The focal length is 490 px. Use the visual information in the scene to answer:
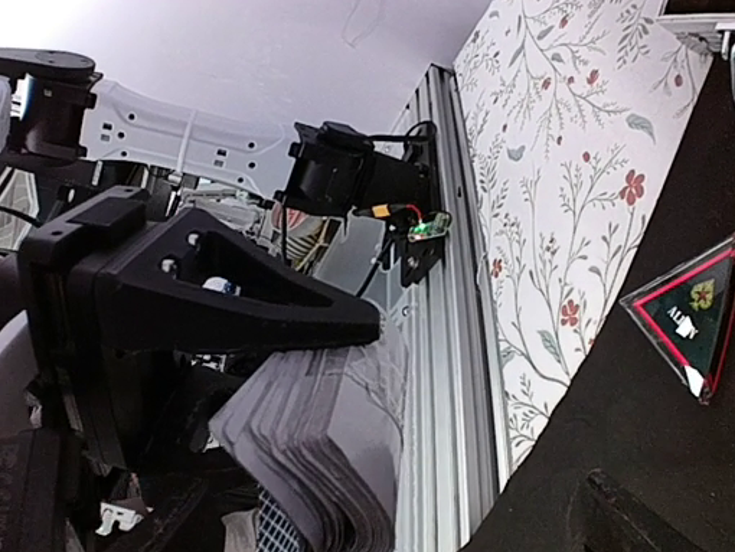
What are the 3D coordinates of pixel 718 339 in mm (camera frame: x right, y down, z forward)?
(136, 26, 156)

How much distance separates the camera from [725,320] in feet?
0.513

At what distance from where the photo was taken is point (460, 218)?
41.8 cm

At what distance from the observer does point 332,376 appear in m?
0.118

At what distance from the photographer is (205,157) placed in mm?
405

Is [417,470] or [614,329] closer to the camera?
[614,329]

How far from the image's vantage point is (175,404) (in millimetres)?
171

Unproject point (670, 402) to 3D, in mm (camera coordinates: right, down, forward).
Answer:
(126, 55, 174)

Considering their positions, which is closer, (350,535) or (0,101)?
(350,535)

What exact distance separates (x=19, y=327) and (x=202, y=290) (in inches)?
2.29

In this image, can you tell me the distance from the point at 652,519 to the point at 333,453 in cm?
6.1

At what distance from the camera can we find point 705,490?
0.143 meters

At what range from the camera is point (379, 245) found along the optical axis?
605mm

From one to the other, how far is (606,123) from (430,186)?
0.237m

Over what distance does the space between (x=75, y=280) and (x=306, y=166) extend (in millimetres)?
339

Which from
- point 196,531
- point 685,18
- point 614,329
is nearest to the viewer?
point 196,531

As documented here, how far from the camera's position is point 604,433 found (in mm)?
205
